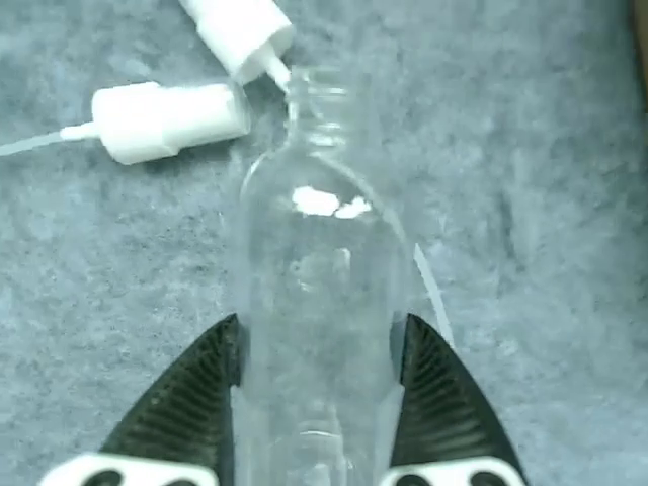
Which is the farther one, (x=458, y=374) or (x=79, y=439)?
(x=79, y=439)

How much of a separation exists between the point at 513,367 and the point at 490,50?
0.10 m

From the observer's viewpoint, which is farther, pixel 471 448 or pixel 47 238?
pixel 47 238

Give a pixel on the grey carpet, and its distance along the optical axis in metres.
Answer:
(92,305), 0.168 metres

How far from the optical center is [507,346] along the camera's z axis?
157mm

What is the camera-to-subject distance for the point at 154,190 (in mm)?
156

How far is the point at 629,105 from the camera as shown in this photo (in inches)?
5.31

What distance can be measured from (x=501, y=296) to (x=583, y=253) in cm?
2.9

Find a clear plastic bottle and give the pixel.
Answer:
[319,254]

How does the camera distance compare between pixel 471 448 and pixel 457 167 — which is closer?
pixel 471 448

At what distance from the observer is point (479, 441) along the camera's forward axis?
0.08 m

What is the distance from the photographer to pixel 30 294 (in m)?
0.17

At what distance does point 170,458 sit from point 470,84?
12.4 centimetres

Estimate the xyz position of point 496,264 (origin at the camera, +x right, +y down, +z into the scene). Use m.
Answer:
(0.053, 0.007, 0.151)

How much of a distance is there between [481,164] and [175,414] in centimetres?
11.1

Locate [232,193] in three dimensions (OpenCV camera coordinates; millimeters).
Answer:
(-35, -17, 153)

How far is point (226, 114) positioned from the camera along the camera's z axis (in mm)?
136

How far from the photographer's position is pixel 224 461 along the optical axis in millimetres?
79

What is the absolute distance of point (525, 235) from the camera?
0.15 metres
